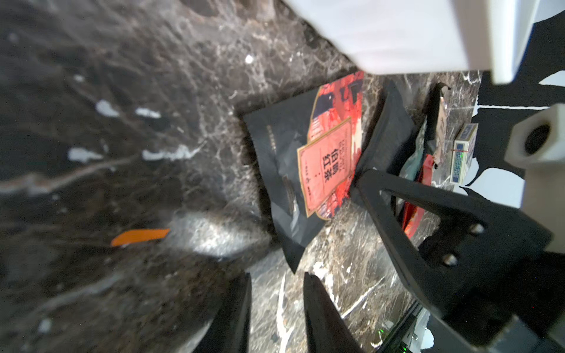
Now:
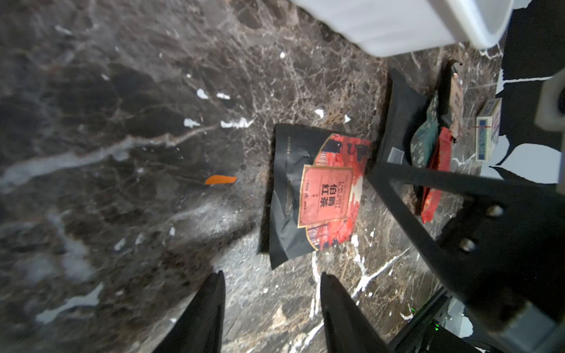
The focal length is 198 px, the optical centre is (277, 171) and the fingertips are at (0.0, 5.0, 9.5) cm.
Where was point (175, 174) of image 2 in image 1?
[50, 238]
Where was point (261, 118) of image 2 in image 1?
[212, 145]
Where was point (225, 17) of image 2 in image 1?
out of view
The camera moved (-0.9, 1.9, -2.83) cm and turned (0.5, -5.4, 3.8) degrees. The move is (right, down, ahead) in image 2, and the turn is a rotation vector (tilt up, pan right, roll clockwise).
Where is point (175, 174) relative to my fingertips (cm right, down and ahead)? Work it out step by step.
Match in image 1: (50, 238)
Lens distortion: small
Corrected for the turn = (50, 238) rotated by (-0.5, 5.4, -3.8) degrees = (93, 247)
Parallax in x = 93 - 175 = -82 px
Pixels from centre = 93 - 277 = -184 px
Depth = (focal length * move right - pixels from centre * move ahead) / parallax = (198 * (-0.9) - (-184) * (-2.83)) / (-82) = (-178.2 - 520.72) / (-82) = -698.92 / (-82) = 8.5 cm
Right of the camera = (x - centre x) * depth / focal length = (175 - 277) * 8.5 / 198 = -4.4 cm
Down from the camera = (y - centre y) * depth / focal length = (174 - 171) * 8.5 / 198 = 0.1 cm
From the fingertips = (right, down, depth) - fingertips = (-4.4, 0.1, 8.5) - (0.0, 5.0, 9.5) = (-4.4, -4.9, -1.0) cm
Would the fingertips close on that exact spot? no
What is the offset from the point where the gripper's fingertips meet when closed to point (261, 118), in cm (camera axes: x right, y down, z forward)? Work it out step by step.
Match in image 1: (212, 145)
Lens distortion: small
Corrected for the turn = (212, 145) rotated by (-0.5, 5.4, -3.8) degrees = (231, 151)
Parallax in y = 151 - 118 = 33 px
Pixels from centre = 151 - 171 = -20 px
Depth = (focal length * move down - pixels from centre * move ahead) / parallax = (198 * 1.9 - (-20) * (-2.83)) / 33 = (376.2 - 56.6) / 33 = 319.6 / 33 = 9.7 cm
Right of the camera: about -0.8 cm
Down from the camera: about -2.4 cm
From the fingertips = (right, down, depth) - fingertips = (-0.8, -2.4, 9.7) - (0.0, 5.0, 9.5) = (-0.8, -7.4, 0.2) cm
Would the fingertips close on that exact spot? no
